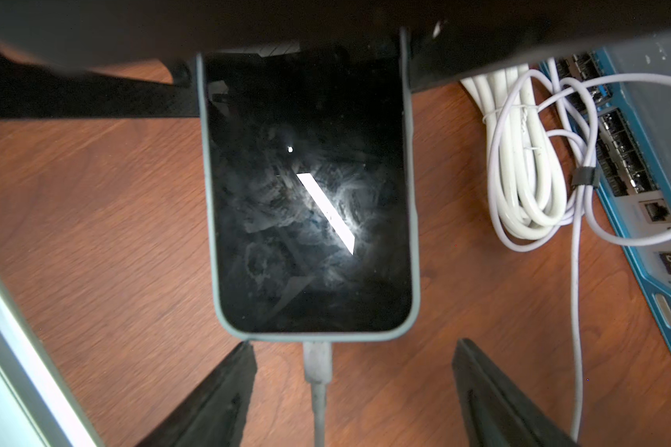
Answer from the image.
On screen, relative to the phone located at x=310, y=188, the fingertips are lower.
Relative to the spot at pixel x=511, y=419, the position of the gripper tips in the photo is higher.
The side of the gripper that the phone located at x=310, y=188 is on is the left.
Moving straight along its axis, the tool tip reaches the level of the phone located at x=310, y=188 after 2.4 centimeters.
